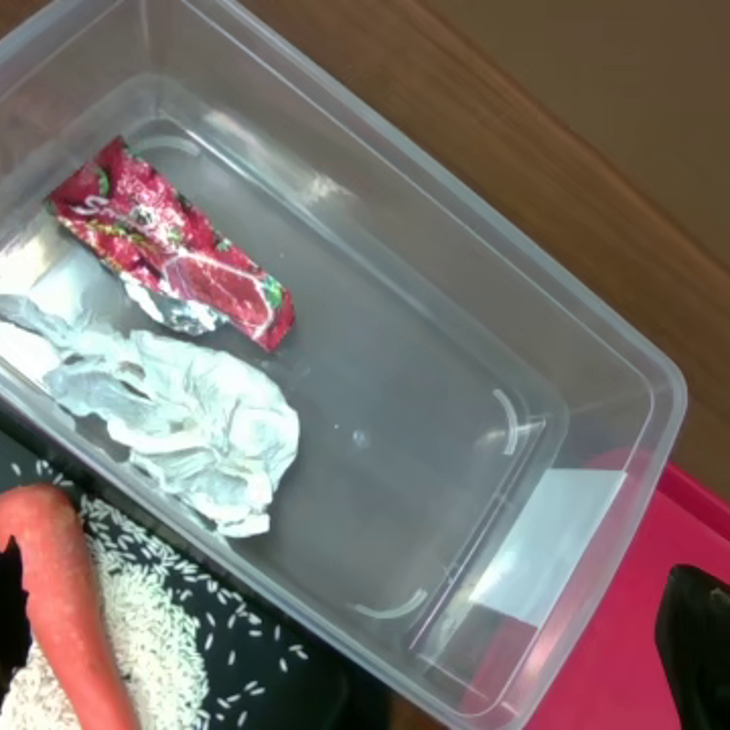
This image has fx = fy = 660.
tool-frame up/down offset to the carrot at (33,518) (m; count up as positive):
-0.111
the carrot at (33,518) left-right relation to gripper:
left
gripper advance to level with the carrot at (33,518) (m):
0.154
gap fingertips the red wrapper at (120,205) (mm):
299
